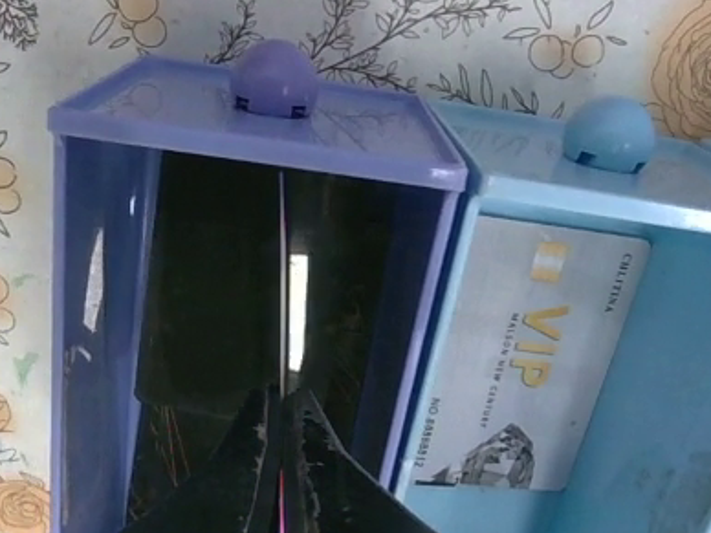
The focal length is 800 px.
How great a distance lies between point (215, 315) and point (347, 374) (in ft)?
0.12

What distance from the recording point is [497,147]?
0.17 m

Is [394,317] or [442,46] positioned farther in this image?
[442,46]

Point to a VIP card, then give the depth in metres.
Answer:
[530,345], 0.234 metres

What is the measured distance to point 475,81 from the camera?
0.699 ft

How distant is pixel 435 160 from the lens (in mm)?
143

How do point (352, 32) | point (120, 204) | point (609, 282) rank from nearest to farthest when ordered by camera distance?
point (120, 204) → point (352, 32) → point (609, 282)

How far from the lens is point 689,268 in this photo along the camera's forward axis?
0.21 meters

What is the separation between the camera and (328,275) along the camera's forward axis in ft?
0.66

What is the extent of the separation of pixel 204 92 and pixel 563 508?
17.3 cm

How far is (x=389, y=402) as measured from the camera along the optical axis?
0.563 feet

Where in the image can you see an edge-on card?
(281,303)

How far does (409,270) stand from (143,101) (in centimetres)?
6.4

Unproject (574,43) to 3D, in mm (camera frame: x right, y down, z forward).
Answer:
(55, -57, 211)

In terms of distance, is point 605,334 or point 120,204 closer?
point 120,204

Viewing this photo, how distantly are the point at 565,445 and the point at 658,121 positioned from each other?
0.10m

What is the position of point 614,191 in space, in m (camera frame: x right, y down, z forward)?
(0.046, -0.013, 0.146)

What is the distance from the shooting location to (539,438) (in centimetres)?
24.6

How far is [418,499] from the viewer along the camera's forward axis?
253mm
